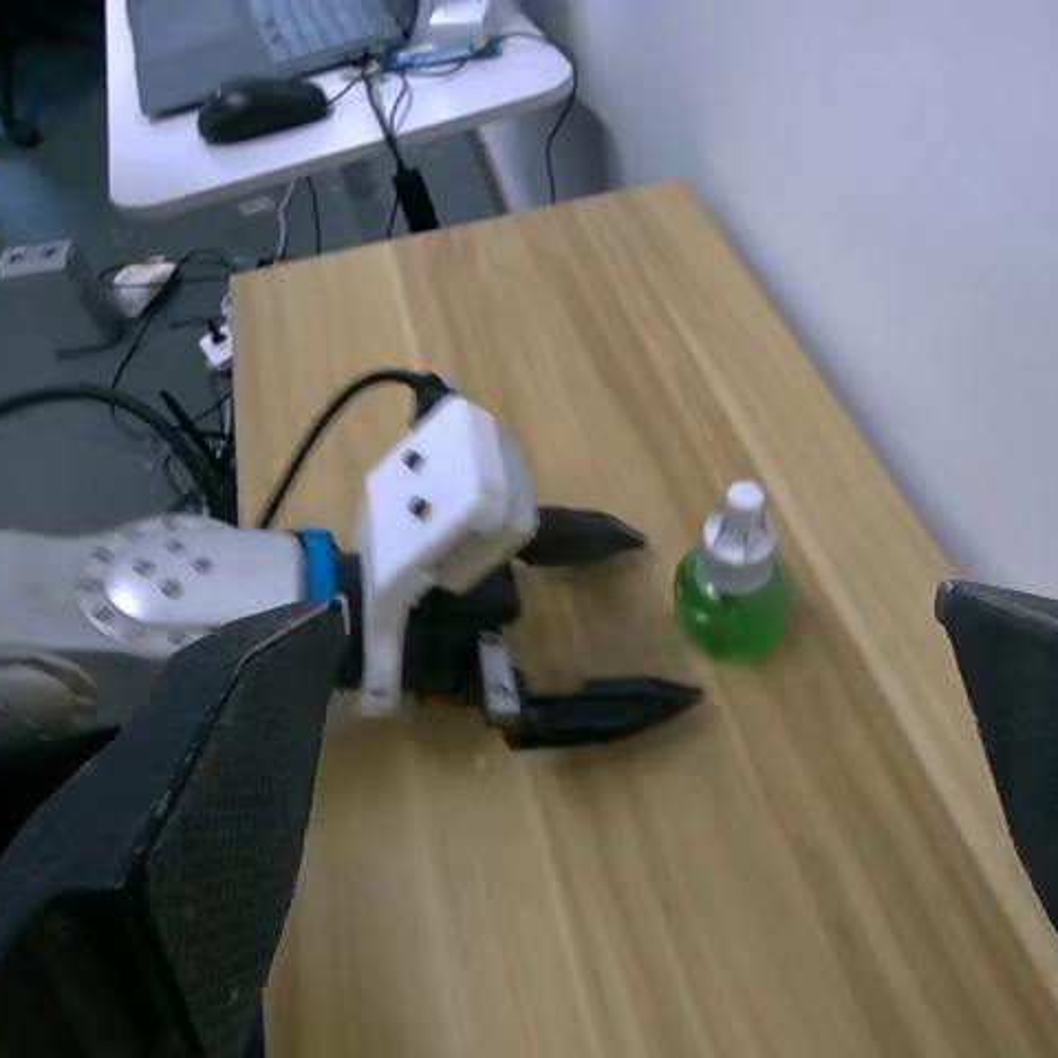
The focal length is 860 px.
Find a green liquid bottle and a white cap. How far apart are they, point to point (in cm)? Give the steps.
Green liquid bottle: at (732, 583), depth ≈ 32.6 cm
White cap: at (737, 538), depth ≈ 31.4 cm
Gap across the image ≈ 1.7 cm
Depth gap = 32.6 − 31.4 = 1.2 cm
Straight-line distance = √(gap across the image² + depth gap²) = √(1.7² + 1.2²) = 2.1 cm
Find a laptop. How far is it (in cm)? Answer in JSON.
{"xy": [192, 45], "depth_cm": 81.3}
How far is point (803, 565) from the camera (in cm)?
37.0
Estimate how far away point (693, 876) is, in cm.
29.6
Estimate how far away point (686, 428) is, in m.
0.425
